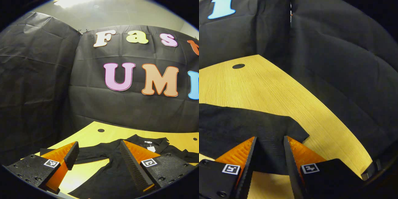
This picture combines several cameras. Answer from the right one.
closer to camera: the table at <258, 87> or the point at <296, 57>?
The table at <258, 87>.

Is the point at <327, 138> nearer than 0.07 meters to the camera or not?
No.

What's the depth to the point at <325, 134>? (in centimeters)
16.5 centimeters.

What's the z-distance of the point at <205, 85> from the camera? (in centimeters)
20.5 centimeters.

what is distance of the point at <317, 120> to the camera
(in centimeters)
18.7 centimeters.

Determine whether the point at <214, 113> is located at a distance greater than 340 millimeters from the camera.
No.

